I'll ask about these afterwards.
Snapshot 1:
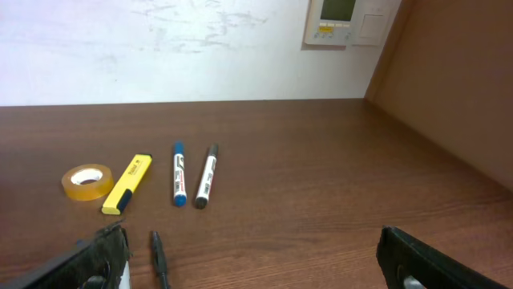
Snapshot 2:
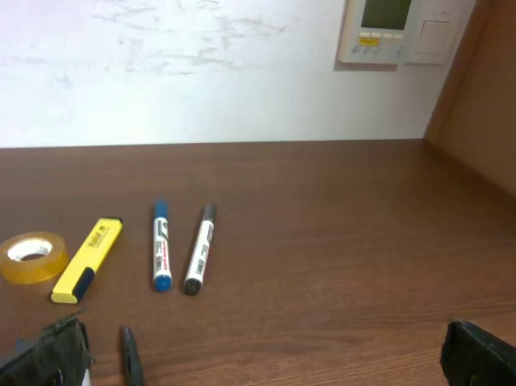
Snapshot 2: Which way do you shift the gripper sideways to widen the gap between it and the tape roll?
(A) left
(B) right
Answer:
B
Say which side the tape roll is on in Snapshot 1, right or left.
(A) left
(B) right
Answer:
A
